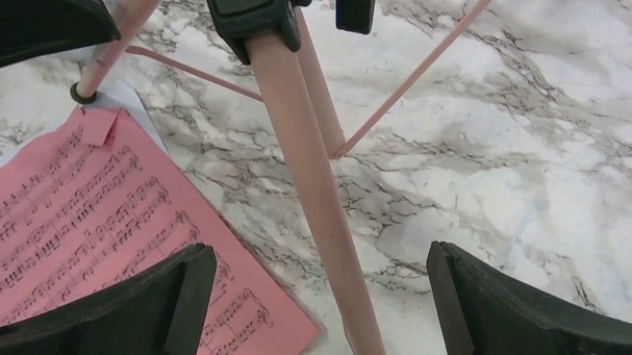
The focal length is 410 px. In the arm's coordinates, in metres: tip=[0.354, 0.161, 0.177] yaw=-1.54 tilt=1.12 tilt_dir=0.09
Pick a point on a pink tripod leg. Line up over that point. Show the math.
Pink tripod leg: at (281, 81)
Going straight down, the gripper lands at: (357, 278)
Offset right in the picture ~ -0.003 m
Offset up in the picture ~ 0.042 m
Picture right, in the arm's axes = (cos(yaw), sin(yaw)) = (cos(-1.54), sin(-1.54)) = (0.031, -1.000)
Picture up, in the arm's axes = (-sin(yaw), cos(yaw)) = (1.000, 0.031)
Move = offset right * picture right + offset up * picture up = -0.003 * (0.031, -1.000) + 0.042 * (1.000, 0.031) = (0.042, 0.004) m
Target = tip + move = (0.354, 0.161) + (0.042, 0.004) = (0.396, 0.165) m
Distance to move = sqrt(0.042**2 + 0.004**2) = 0.042 m
Lined up before the move (within 0.02 m)? 0.042 >= 0.02, so no
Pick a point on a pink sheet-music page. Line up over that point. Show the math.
Pink sheet-music page: at (91, 214)
Going straight down, the gripper lands at: (357, 278)
Offset right in the picture ~ -0.227 m
Offset up in the picture ~ 0.057 m
Picture right, in the arm's axes = (cos(yaw), sin(yaw)) = (cos(-1.54), sin(-1.54)) = (0.031, -1.000)
Picture up, in the arm's axes = (-sin(yaw), cos(yaw)) = (1.000, 0.031)
Move = offset right * picture right + offset up * picture up = -0.227 * (0.031, -1.000) + 0.057 * (1.000, 0.031) = (0.050, 0.229) m
Target = tip + move = (0.354, 0.161) + (0.050, 0.229) = (0.404, 0.390) m
Distance to move = sqrt(0.050**2 + 0.229**2) = 0.234 m
Lined up before the move (within 0.02 m)? 0.234 >= 0.02, so no
